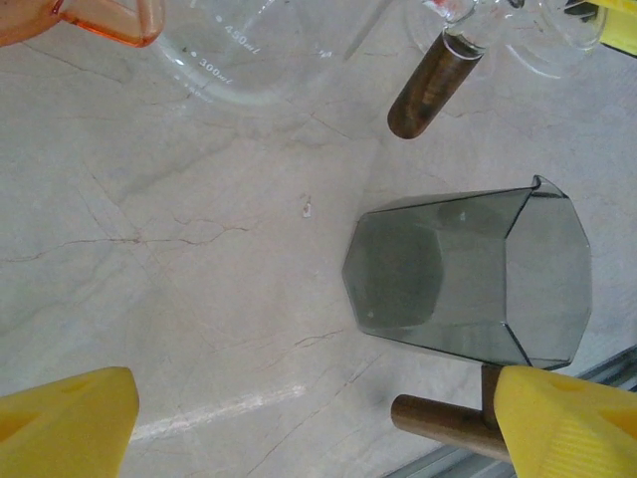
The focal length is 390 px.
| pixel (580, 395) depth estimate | 7.3 centimetres |
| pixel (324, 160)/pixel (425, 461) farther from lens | pixel (425, 461) |
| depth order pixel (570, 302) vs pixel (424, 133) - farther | pixel (424, 133) |
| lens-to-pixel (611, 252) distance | 44.3 centimetres |
